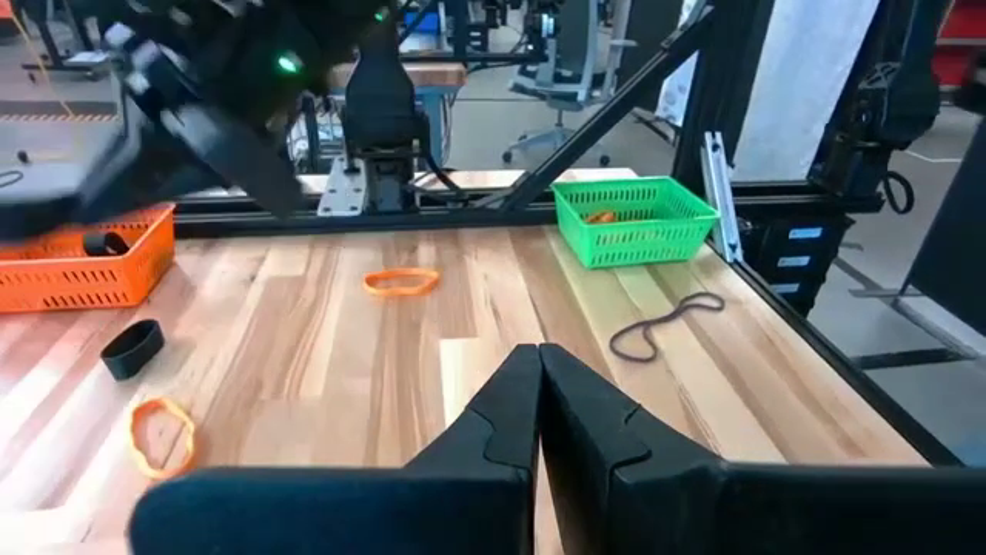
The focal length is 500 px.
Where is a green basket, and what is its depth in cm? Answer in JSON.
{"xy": [641, 232], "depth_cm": 50.2}
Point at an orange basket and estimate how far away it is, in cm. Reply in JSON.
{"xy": [53, 278], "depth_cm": 41.4}
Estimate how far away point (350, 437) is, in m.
0.334
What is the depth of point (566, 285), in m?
0.495
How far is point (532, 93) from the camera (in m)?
3.002
